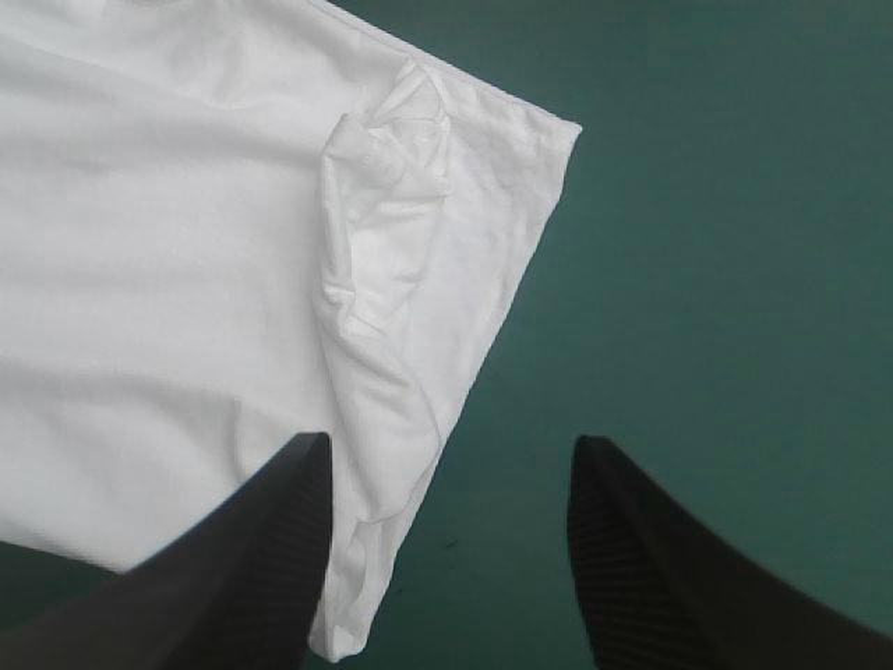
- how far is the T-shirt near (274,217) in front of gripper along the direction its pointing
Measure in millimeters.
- Approx. 227 mm
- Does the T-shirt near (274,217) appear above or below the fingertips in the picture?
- Above
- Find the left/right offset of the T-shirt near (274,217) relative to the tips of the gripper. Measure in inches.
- Left by 3.4 in
